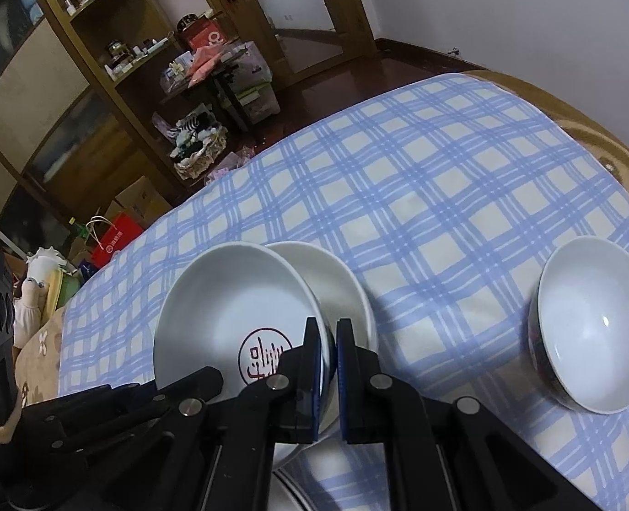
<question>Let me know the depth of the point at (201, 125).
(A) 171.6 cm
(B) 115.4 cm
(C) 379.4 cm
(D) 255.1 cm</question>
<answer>B</answer>
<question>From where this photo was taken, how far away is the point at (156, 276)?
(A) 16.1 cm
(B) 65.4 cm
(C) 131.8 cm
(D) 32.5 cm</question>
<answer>D</answer>
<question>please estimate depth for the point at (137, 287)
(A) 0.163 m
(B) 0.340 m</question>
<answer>B</answer>
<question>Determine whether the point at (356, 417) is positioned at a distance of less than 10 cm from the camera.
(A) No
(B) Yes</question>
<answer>B</answer>
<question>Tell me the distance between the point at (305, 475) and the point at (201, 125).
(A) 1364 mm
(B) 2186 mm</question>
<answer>A</answer>
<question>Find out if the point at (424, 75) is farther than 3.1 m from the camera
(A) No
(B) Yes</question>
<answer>A</answer>
